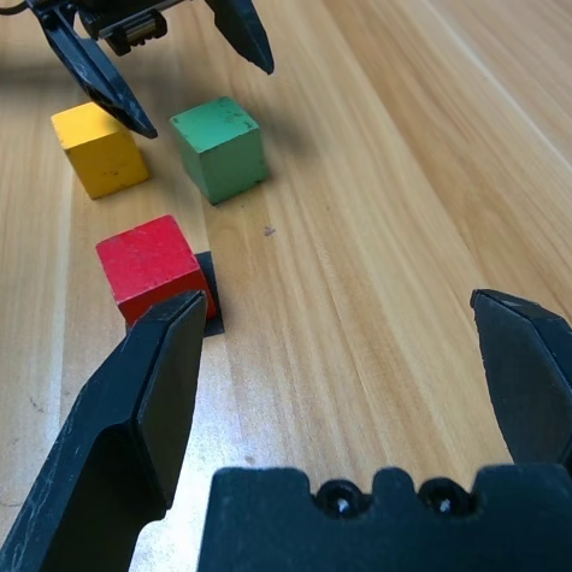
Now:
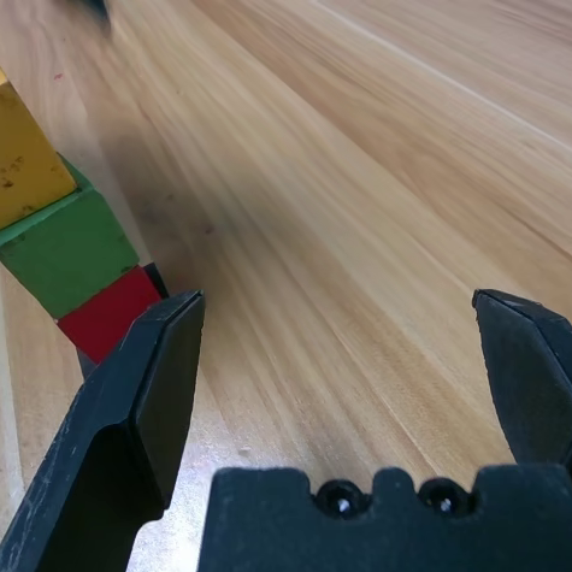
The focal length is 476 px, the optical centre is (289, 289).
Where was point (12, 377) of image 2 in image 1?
[66, 328]
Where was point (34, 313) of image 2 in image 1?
[94, 271]
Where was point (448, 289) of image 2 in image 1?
[473, 358]
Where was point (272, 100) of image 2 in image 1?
[359, 108]
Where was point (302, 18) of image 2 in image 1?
[411, 20]
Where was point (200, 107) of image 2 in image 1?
[288, 97]
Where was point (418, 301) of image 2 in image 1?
[442, 361]
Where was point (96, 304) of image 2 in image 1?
[154, 293]
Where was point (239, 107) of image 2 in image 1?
[325, 107]
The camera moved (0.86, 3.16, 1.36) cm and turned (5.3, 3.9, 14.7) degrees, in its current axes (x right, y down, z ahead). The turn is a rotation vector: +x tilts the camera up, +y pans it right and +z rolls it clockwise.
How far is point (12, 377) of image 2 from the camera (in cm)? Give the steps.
In image 1: (66, 328)
Lens distortion: small
Corrected for the turn = (66, 328) rotated by (-5.3, -3.9, -14.7) degrees = (45, 437)
Disparity in y = 437 - 377 = 60 px
Pixels from centre = 437 - 289 = 148 px
Depth = (focal length · move down - pixels from centre · move ahead) / disparity = (476 · 3.16 - 148 · 1.36) / 60 = (1504.16 - 201.28) / 60 = 1302.88 / 60 = 21.7 cm
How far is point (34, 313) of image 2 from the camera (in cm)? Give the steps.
In image 1: (94, 271)
Lens distortion: small
Corrected for the turn = (94, 271) rotated by (-5.3, -3.9, -14.7) degrees = (62, 371)
Disparity in y = 371 - 313 = 58 px
Pixels from centre = 371 - 289 = 82 px
Depth = (focal length · move down - pixels from centre · move ahead) / disparity = (476 · 3.16 - 82 · 1.36) / 58 = (1504.16 - 111.52) / 58 = 1392.64 / 58 = 24.0 cm
